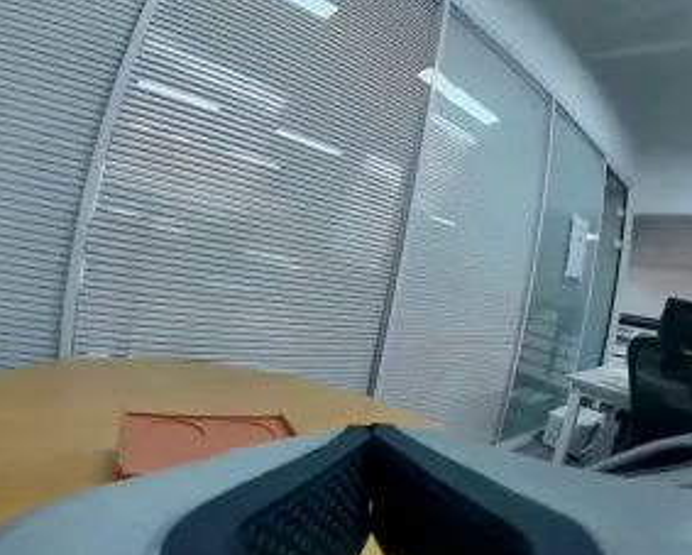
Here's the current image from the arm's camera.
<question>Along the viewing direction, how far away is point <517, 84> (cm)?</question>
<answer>approximately 181.4 centimeters</answer>
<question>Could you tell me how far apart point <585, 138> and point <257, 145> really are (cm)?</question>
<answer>approximately 257.5 centimeters</answer>
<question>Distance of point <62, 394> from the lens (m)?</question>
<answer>approximately 0.595 meters</answer>
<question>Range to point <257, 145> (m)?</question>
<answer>approximately 1.104 meters</answer>
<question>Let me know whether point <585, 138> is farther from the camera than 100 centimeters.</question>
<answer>yes</answer>
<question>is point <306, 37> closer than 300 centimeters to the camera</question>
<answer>yes</answer>
